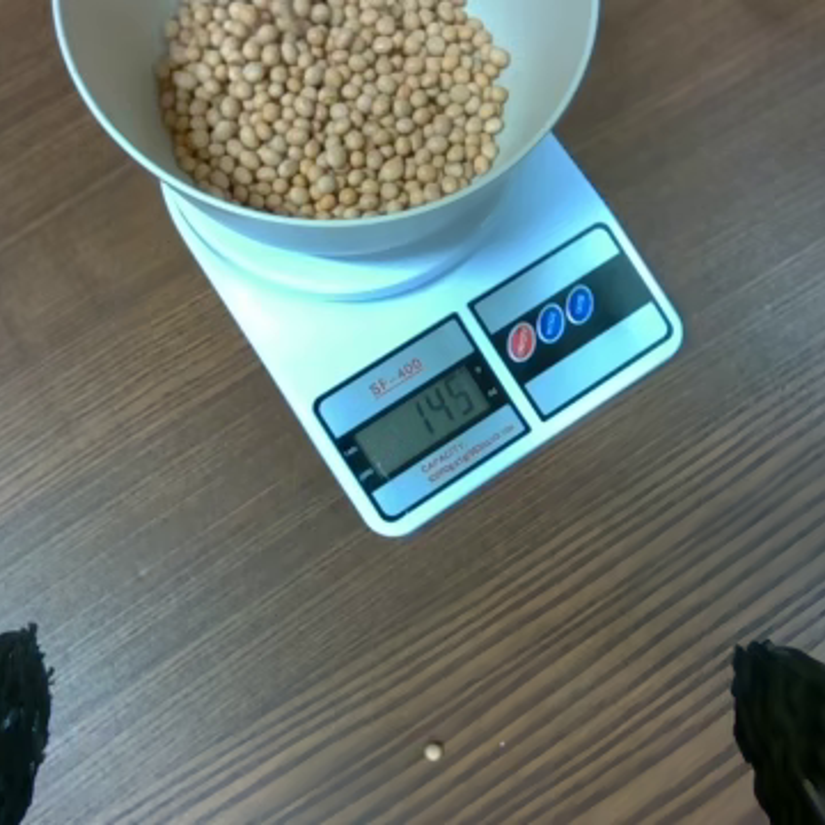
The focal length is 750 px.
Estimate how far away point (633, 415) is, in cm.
31.4
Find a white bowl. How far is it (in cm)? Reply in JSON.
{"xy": [111, 53], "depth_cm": 23.7}
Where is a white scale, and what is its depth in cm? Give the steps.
Pixel: (441, 374)
Endpoints: (271, 372), (582, 173)
Apparent span = √((582 − 271)² + (372 − 173)²) = 369 px
Actual span ≈ 15.0 cm
Distance = focal length × actual span ÷ apparent span = 750 × 15.0 ÷ 369 = 30.5 cm
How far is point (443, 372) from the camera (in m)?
0.291
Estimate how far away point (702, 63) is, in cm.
34.5
